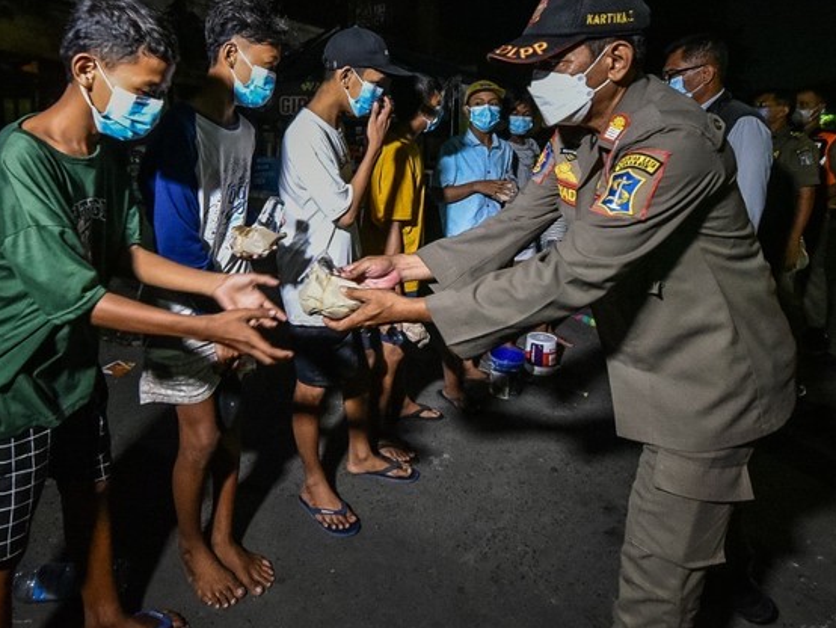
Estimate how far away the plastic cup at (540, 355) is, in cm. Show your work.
Edge pixels: (541, 331), (541, 375)
True size ≈ 31.8 cm
Size in pixels = 375 − 331 = 44 px
Focal length ≈ 590 px
Depth = focal length × true size / size in pixels = 590 × 31.8 / 44 = 426.4 cm
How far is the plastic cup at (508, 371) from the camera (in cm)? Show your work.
Edge pixels: (506, 343), (506, 399)
True size ≈ 39.8 cm
Size in pixels = 399 − 343 = 56 px
Depth = focal length × true size / size in pixels = 590 × 39.8 / 56 = 419.3 cm
